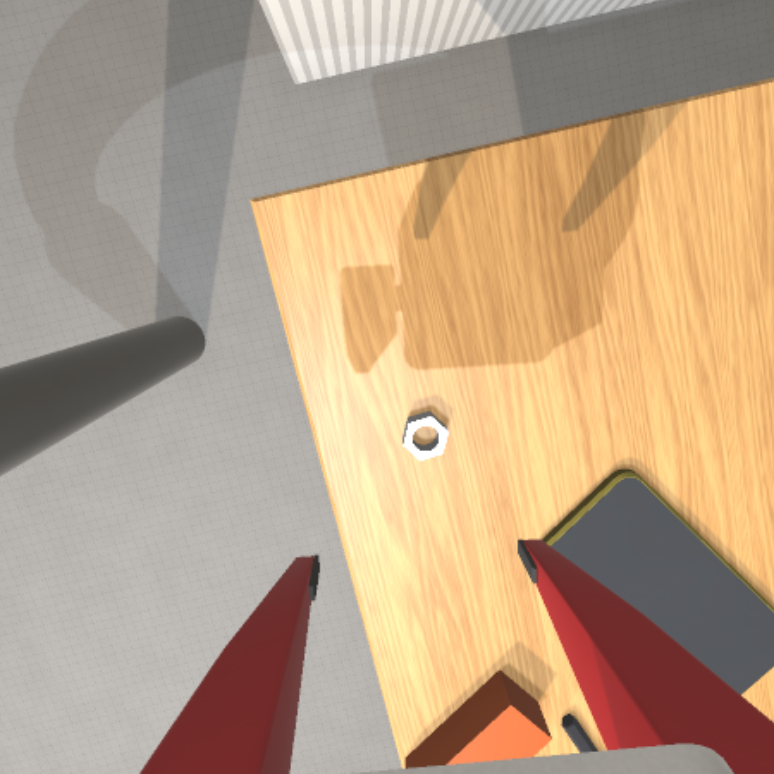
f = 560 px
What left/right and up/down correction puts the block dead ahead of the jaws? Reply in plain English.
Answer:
Adjust 4.2 cm to the right and 14.5 cm down.
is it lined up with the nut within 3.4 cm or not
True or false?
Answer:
true
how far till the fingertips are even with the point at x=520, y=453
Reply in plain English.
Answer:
Close to 11.2 cm.
